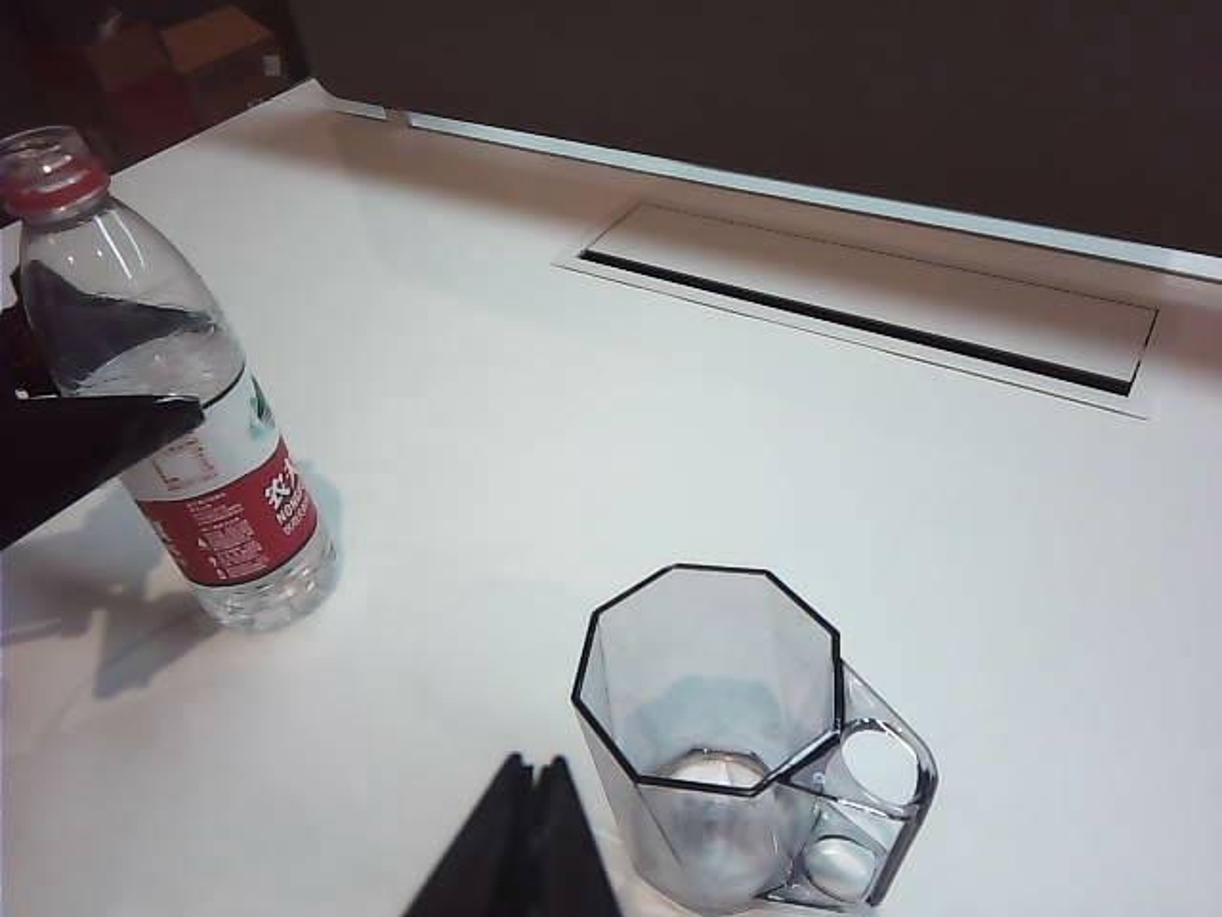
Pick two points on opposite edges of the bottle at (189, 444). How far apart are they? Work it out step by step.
Real size ≈ 22.5 cm
Endpoints: (24, 132), (284, 623)
Apparent size = sqrt((284 - 24)^2 + (623 - 132)^2) = 556 px
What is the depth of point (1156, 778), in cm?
32.2
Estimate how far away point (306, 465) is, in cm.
49.7
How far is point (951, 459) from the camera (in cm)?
45.5
